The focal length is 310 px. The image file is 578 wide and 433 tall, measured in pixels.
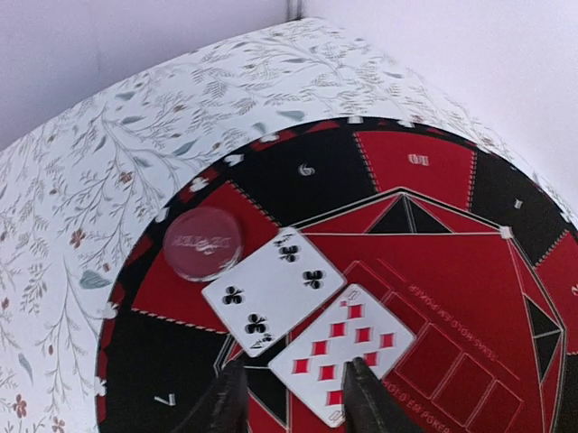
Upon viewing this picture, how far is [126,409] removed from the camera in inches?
6.39

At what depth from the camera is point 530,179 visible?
10.93 inches

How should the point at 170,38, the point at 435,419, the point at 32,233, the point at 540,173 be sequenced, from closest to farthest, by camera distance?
1. the point at 435,419
2. the point at 32,233
3. the point at 540,173
4. the point at 170,38

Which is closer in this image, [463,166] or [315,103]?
[463,166]

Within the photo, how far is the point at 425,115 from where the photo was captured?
1.066ft

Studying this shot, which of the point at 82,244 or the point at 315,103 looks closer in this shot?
the point at 82,244

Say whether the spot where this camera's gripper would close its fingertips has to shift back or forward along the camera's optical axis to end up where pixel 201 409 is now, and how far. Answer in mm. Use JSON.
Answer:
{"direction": "back", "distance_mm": 30}

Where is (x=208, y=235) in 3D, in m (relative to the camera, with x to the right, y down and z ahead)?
(-0.062, 0.016, 0.228)

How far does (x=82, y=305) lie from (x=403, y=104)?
38.7 cm

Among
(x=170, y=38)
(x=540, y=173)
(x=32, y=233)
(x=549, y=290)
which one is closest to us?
(x=549, y=290)

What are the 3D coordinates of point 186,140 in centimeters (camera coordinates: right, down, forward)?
(-10.6, -7.6, 29.6)

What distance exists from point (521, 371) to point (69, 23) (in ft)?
2.112

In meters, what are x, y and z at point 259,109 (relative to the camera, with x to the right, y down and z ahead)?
(-0.034, -0.115, 0.321)

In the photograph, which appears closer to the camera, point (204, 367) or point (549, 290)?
point (204, 367)

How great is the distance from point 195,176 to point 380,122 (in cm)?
19.8

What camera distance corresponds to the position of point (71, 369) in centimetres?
17.4

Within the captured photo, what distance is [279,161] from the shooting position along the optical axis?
27.7 centimetres

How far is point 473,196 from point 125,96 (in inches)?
16.64

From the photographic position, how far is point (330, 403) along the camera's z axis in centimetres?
17.1

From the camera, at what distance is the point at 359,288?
0.213 metres

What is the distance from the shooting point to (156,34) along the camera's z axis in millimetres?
396

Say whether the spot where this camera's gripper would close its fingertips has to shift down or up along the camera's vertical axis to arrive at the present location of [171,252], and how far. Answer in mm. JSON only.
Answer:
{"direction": "up", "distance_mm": 24}

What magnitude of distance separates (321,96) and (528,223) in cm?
26.6

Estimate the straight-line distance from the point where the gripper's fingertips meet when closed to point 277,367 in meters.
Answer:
0.103

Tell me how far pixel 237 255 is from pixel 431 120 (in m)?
0.264

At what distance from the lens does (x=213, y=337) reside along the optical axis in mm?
195

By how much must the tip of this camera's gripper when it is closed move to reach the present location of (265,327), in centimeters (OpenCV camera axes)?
(-1.8, 2.3, 10.5)
